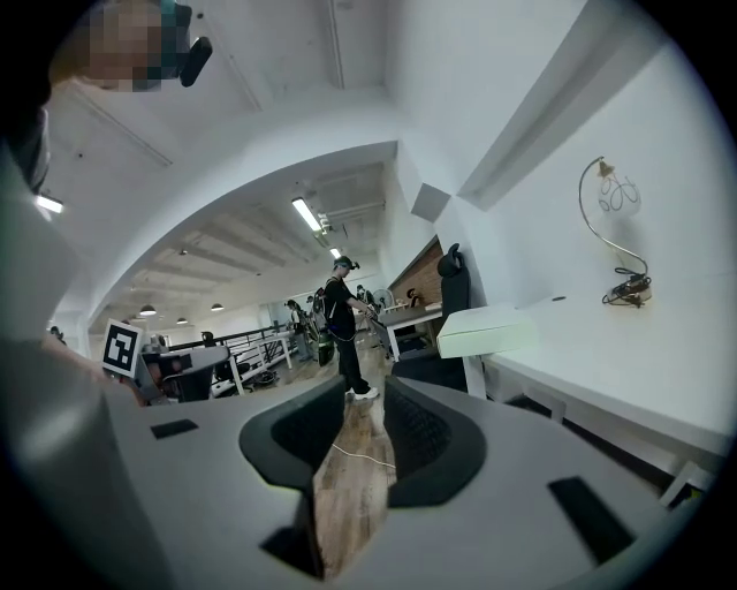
- Can you tell if pixel (475, 190) is closer to the camera than the folder near (489, 333)? Yes or no?
- No.
- Can you tell if pixel (257, 197) is closer to the camera than pixel (337, 210)? Yes or no?
- Yes.
- Can you tell if pixel (415, 279) is closer to the camera than pixel (323, 227)? Yes or no?
- Yes.
